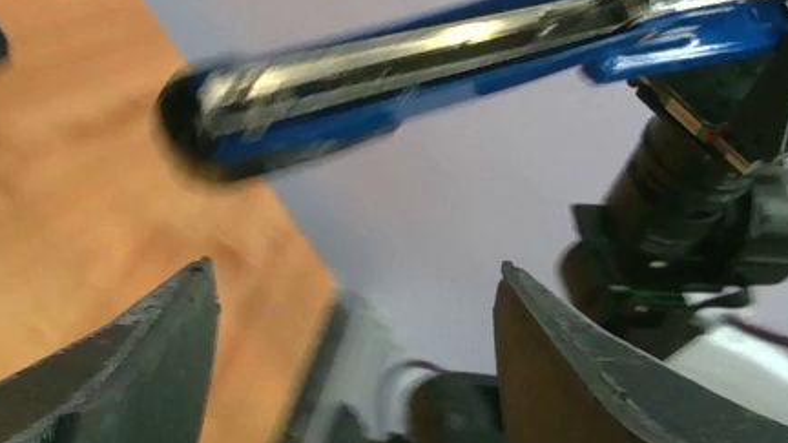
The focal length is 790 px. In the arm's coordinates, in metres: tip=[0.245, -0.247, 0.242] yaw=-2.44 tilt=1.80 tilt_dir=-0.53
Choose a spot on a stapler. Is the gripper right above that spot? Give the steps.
Stapler: pixel (451, 72)
Going straight down, the gripper lands: below the picture
Offset right in the picture: about 0.002 m
Offset up in the picture: about 0.075 m
Picture right, in the arm's axes = (cos(yaw), sin(yaw)) = (cos(-2.44), sin(-2.44)) = (-0.764, -0.645)
Picture up, in the arm's axes = (-sin(yaw), cos(yaw)) = (0.645, -0.764)
Move = offset right * picture right + offset up * picture up = 0.002 * (-0.764, -0.645) + 0.075 * (0.645, -0.764) = (0.047, -0.059) m
Goal = tip + move = (0.245, -0.247) + (0.047, -0.059) = (0.292, -0.306) m
Length of the move = sqrt(0.047^2 + (-0.059)^2) = 0.075 m
Lined up (within 0.02 m)? 0.075 >= 0.02, so no
